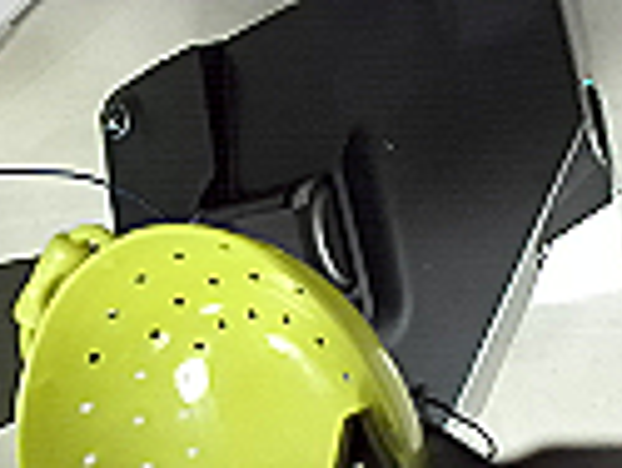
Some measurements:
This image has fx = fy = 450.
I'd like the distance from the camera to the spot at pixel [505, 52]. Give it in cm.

Roughly 41.2 centimeters from the viewpoint.

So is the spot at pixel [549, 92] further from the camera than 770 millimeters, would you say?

nope

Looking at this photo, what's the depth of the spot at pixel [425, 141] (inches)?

I'd say 17.4 inches.

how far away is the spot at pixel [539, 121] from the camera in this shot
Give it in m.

It's roughly 0.395 meters from the lens.

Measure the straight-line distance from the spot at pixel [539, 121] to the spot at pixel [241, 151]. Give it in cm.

37.9 centimeters

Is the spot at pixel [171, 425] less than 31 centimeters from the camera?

yep

